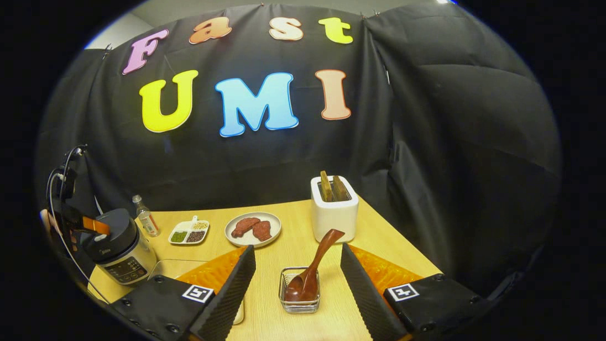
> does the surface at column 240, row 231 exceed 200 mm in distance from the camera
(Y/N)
Y
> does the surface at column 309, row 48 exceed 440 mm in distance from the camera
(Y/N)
Y
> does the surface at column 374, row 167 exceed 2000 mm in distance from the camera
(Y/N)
N
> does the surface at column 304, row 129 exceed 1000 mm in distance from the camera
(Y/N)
N
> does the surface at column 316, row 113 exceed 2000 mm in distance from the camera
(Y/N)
N
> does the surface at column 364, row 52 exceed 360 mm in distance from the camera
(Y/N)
Y
